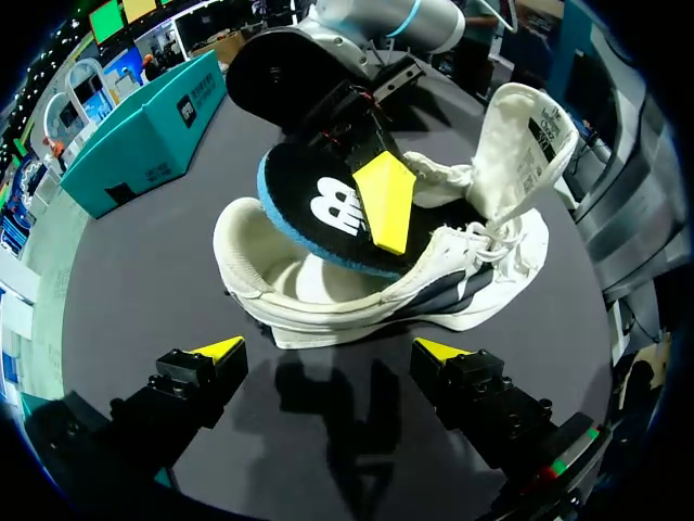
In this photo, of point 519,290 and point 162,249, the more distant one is point 162,249.
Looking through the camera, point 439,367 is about 7.9 cm away.
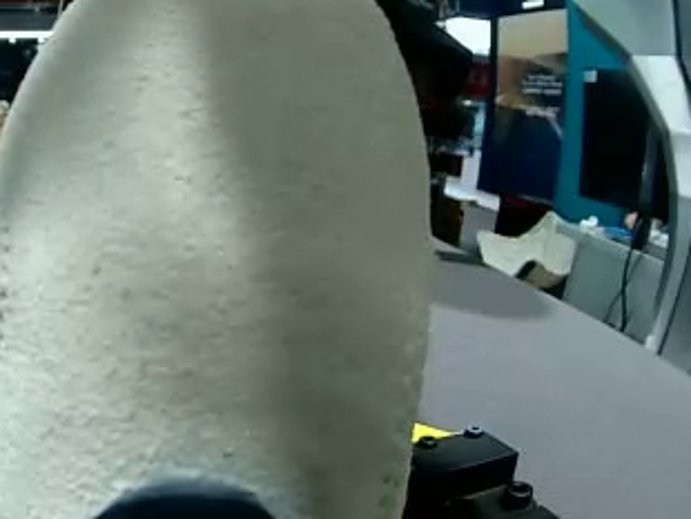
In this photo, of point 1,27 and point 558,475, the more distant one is point 1,27.
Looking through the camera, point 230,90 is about 5.6 cm away.
